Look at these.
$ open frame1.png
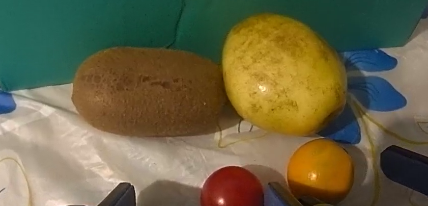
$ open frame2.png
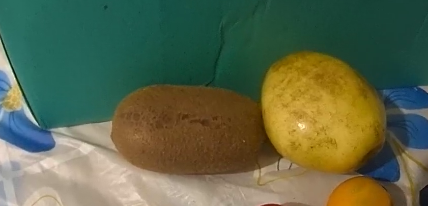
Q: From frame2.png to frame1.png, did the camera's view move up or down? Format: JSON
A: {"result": "down"}
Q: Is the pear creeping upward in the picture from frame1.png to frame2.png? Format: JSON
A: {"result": "no"}
